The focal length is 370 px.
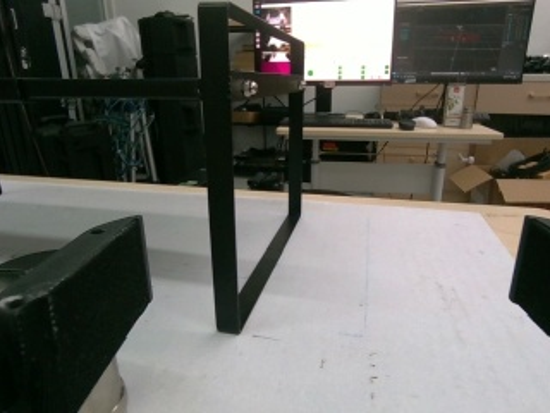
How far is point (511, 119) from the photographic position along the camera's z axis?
2175 mm

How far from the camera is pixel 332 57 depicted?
1.593 m

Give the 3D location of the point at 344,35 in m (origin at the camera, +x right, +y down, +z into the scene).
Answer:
(0.295, -0.721, 1.553)

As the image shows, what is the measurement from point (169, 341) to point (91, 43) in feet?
9.141

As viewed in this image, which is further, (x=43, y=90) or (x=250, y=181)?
(x=250, y=181)

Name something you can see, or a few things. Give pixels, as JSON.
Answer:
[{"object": "small metal can", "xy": [12, 276]}]

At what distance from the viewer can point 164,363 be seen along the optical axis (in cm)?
20.7

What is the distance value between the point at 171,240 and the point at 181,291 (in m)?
0.099

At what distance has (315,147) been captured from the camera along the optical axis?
1742mm

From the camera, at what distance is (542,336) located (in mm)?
217

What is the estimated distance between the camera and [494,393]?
18.0cm

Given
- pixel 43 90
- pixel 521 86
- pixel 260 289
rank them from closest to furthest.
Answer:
pixel 43 90
pixel 260 289
pixel 521 86

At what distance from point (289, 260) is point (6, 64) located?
4.381ft

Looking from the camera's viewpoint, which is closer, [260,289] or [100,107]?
[260,289]

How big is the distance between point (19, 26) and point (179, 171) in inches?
43.91

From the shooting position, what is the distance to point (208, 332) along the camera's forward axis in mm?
230

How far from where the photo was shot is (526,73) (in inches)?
89.31

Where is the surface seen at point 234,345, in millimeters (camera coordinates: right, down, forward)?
(-23, 81, 218)
